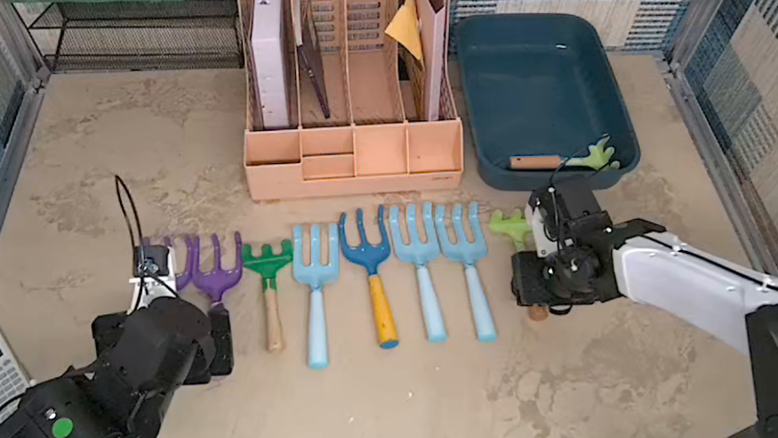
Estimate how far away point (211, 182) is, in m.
1.074
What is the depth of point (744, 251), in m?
1.000
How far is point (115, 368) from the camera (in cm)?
56.1
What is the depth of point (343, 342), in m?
0.898
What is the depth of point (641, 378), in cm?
87.4
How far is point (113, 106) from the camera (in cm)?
118.4
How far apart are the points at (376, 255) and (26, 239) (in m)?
0.529
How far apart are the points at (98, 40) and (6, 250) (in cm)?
40.5
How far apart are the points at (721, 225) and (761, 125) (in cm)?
17.2
